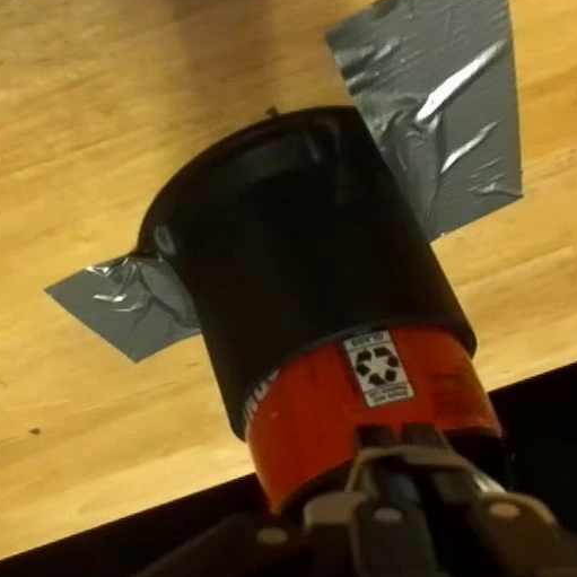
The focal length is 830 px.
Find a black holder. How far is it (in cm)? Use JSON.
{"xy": [302, 244], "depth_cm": 23.1}
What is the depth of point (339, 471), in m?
0.20
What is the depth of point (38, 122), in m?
0.22
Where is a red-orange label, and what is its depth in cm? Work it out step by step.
Position in the image: (330, 408)
Opposite edges: (248, 443), (473, 370)
Size in the image = √((473 - 248)² + (443 - 370)²) = 237 px
Physical size ≈ 6.3 cm
Depth = focal length × physical size / size in the image = 830 × 6.3 / 237 = 22.1 cm
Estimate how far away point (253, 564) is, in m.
0.11
